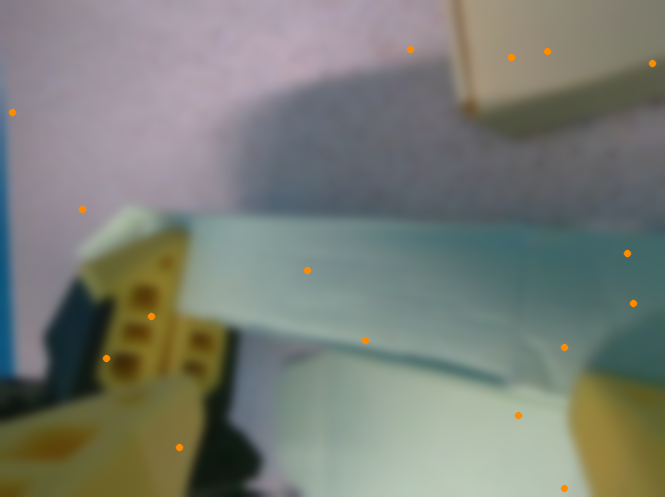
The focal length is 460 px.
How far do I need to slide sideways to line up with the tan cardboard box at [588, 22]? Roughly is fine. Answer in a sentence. The left-right offset of the tan cardboard box at [588, 22] with respect to the end effector is 0.06 m right.
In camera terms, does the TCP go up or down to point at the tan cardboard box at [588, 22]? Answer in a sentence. In this camera frame, the fingers aim at the tan cardboard box at [588, 22] once they move up.
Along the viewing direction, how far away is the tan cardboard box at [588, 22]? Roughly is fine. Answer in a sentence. In camera coordinates, the tan cardboard box at [588, 22] has a depth of 0.14 m.
